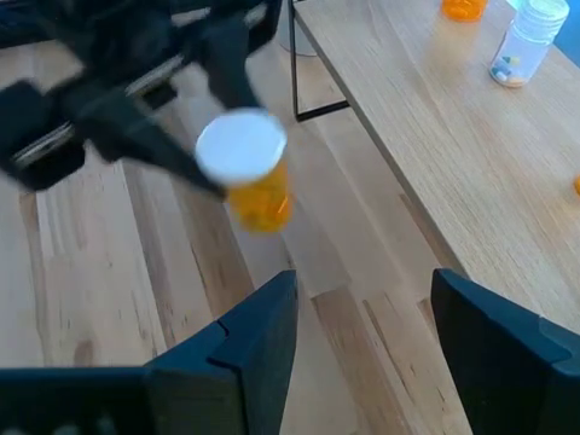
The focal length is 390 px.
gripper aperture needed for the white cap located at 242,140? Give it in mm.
49 mm
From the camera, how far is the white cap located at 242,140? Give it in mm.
211 mm
